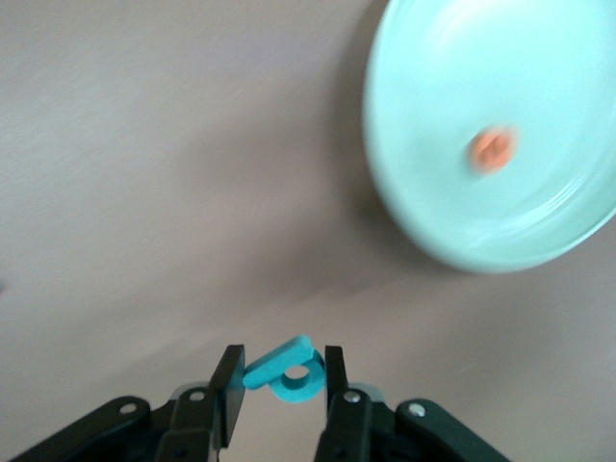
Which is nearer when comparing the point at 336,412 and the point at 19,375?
the point at 336,412

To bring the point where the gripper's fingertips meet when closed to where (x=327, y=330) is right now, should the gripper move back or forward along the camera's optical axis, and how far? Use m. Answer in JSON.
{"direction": "forward", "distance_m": 0.084}

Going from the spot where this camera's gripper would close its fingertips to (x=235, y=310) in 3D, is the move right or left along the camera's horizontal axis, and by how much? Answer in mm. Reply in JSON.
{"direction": "left", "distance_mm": 36}

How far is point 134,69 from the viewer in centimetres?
18.5

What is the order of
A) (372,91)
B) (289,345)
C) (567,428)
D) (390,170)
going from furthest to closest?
1. (567,428)
2. (390,170)
3. (372,91)
4. (289,345)

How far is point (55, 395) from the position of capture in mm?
221

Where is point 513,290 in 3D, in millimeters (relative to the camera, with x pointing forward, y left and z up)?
(271, -149, -42)

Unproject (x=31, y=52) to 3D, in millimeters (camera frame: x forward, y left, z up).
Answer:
(174, 132, 85)

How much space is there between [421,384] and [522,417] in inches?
4.31

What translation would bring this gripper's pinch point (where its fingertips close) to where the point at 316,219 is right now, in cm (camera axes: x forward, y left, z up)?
(6.1, -1.4, 6.7)

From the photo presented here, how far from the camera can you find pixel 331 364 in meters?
0.139

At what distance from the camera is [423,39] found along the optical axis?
0.203 metres

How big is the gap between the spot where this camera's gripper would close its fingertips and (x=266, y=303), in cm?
7.4

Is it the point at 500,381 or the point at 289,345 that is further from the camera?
the point at 500,381

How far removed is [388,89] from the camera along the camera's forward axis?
20.2cm

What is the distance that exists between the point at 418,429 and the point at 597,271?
0.874 feet

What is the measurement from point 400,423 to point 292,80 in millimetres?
170

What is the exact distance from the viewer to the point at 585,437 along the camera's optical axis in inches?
13.17

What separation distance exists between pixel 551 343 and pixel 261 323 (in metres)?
0.232

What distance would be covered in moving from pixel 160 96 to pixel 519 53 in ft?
0.677

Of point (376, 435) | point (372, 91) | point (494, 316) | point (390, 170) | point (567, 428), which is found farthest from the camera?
point (567, 428)

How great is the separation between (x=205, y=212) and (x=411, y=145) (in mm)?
125

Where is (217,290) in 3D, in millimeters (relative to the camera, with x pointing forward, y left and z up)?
(225, 56, -35)

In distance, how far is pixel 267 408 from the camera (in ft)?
0.838

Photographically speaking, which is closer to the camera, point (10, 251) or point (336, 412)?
point (336, 412)

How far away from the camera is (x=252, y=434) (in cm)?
25.9

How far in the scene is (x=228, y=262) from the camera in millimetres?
221
